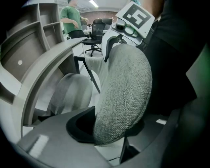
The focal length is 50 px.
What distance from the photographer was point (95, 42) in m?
1.211

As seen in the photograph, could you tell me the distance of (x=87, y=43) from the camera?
3.968ft

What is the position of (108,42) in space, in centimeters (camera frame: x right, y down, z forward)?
(1.2, -13.7, 13.5)

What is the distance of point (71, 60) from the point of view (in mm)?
449

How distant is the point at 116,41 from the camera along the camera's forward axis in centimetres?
14.7

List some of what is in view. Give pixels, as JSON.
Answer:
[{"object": "woven backrest", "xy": [127, 88]}]

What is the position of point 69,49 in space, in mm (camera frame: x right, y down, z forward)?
(-310, -291, 323)

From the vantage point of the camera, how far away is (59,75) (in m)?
0.590

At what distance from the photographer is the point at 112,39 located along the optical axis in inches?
5.23

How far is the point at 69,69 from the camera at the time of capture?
56.2 cm

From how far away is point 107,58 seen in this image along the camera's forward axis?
16.9 cm

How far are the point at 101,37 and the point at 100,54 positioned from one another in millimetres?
569
